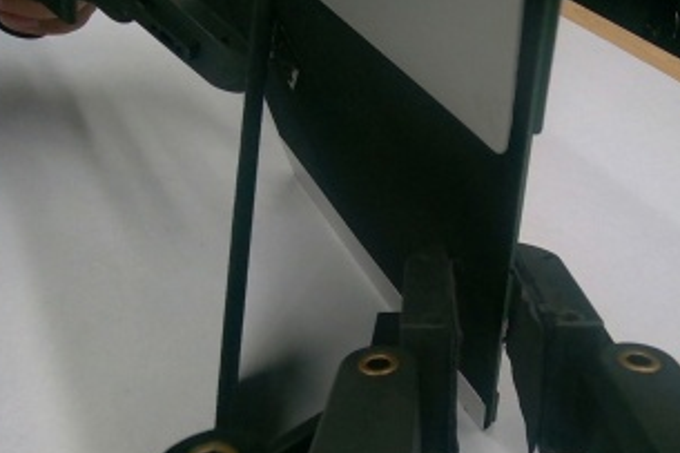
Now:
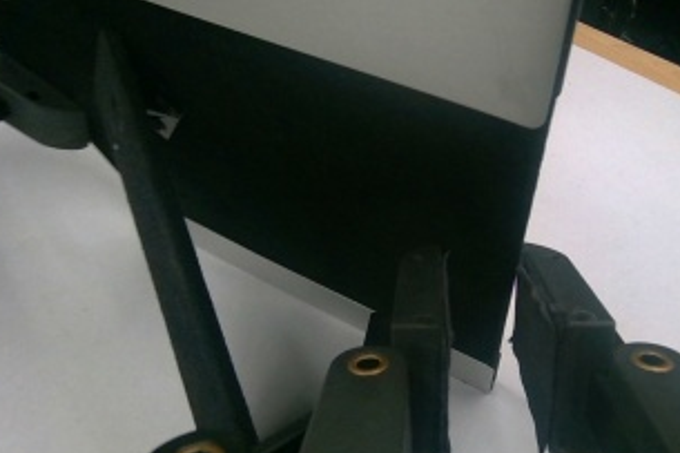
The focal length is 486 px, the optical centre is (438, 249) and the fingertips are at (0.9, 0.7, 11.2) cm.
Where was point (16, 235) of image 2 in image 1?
[171, 165]
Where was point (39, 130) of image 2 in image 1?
[214, 72]
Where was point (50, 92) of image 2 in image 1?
[238, 38]
